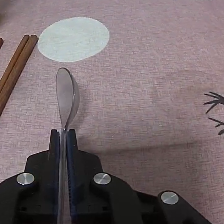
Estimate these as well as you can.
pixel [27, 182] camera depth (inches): 3.0
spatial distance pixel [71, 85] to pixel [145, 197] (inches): 4.3
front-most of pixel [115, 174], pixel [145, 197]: pixel [145, 197]
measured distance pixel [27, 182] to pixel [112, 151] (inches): 2.8
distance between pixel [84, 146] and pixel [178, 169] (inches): 2.5
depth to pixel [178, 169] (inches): 5.1
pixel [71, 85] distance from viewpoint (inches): 6.5
